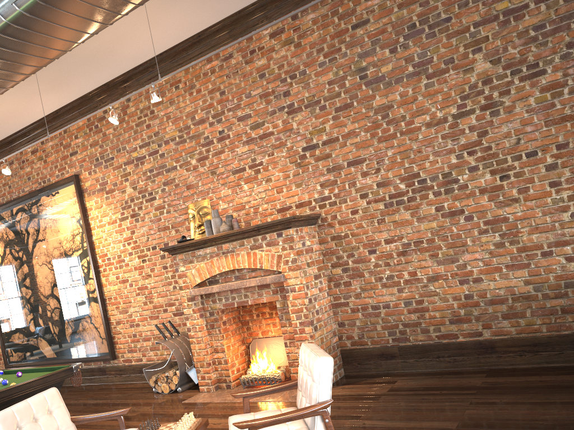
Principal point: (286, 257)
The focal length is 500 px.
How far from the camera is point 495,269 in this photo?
481 centimetres

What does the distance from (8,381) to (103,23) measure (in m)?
3.51

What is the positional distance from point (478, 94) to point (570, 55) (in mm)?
786

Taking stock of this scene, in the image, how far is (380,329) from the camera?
5511 mm

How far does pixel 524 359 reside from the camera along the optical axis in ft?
15.6

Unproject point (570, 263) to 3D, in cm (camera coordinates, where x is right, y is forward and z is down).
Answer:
(255, 448, 6)

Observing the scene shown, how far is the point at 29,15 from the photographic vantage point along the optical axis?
3.76m

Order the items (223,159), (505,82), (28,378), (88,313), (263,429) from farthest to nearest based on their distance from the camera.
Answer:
(88,313), (223,159), (28,378), (505,82), (263,429)

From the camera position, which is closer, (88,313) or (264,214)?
(264,214)

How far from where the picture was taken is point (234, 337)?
249 inches

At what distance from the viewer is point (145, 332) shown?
7502mm

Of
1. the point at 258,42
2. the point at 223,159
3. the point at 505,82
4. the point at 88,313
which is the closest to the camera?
the point at 505,82

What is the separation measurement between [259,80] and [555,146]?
10.9 feet

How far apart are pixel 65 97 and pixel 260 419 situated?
6.24m

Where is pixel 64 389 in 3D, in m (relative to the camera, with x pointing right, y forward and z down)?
(-3.73, 8.34, 2.23)

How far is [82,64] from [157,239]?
2.47m

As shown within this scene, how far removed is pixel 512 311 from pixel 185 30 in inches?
191

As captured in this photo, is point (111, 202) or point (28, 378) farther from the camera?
point (111, 202)

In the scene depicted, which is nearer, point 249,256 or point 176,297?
point 249,256

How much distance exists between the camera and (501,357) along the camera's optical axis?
4864mm

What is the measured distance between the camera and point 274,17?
5.74 meters

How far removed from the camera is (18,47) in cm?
418

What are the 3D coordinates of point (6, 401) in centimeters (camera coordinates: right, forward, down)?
(-257, 455, 132)
